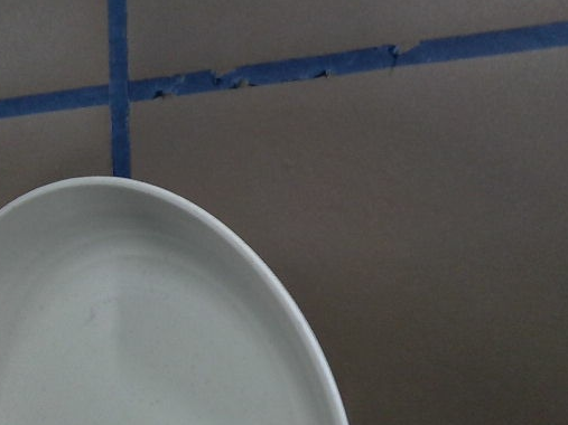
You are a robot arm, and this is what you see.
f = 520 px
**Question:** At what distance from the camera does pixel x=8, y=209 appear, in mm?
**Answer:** It's 206 millimeters away.

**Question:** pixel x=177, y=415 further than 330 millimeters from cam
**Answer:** no

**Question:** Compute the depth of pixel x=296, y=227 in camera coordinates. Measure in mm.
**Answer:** Somewhere near 218 millimeters.

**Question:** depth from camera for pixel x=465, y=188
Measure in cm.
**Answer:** The camera is 20.0 centimeters from pixel x=465, y=188.

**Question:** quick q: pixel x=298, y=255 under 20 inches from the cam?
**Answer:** yes

